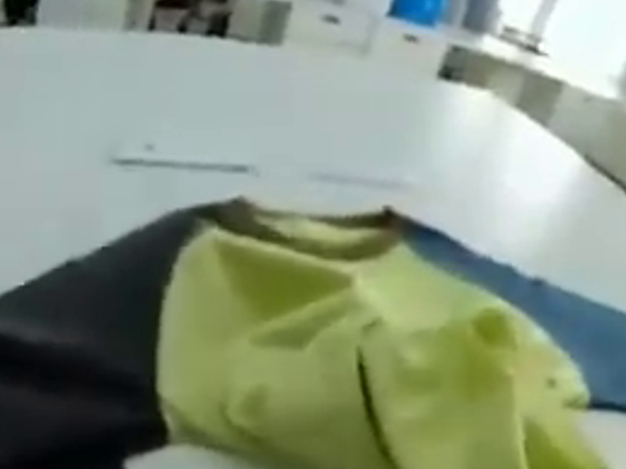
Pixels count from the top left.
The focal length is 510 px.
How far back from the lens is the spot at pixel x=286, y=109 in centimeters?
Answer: about 63.9 centimetres
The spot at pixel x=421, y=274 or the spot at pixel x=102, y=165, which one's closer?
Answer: the spot at pixel x=421, y=274
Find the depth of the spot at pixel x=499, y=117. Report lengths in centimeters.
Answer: about 91.0 centimetres
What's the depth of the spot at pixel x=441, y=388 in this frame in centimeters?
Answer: about 19.8 centimetres
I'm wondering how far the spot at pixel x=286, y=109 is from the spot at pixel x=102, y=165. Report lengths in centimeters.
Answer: about 27.5 centimetres
